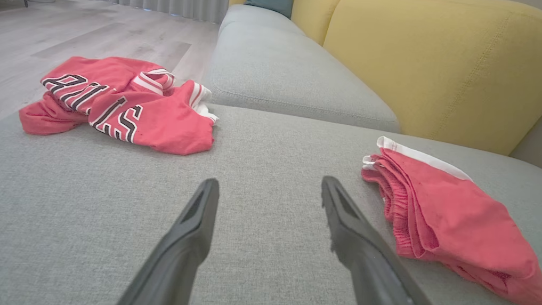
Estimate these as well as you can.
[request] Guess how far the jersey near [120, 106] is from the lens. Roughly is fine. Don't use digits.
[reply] Twelve inches
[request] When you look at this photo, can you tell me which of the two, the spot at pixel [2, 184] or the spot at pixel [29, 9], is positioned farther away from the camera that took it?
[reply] The spot at pixel [29, 9]
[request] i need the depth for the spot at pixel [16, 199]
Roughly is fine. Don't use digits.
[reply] Eight inches
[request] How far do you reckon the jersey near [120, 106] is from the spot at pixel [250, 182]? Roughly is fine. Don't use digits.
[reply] Seven inches
